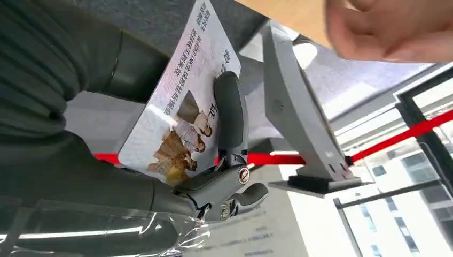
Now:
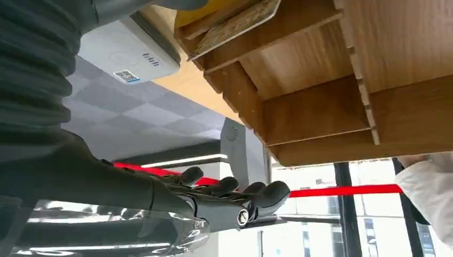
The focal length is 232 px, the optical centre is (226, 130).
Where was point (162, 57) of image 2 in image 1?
out of view
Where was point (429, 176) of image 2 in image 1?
out of view
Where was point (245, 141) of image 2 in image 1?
[295, 108]
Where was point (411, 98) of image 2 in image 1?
out of view
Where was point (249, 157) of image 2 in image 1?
[304, 123]
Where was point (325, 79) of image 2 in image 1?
out of view
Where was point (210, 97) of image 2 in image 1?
out of view
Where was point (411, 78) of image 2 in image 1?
out of view
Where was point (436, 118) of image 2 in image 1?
out of view
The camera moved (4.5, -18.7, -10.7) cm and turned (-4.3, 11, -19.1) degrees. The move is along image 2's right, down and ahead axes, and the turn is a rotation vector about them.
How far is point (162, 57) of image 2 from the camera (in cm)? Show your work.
Same point in image 1: out of view, so can't triangulate
Estimated depth ≈ 25.0 cm
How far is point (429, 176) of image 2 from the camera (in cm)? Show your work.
Same point in image 1: out of view, so can't triangulate
Estimated depth ≈ 72.1 cm
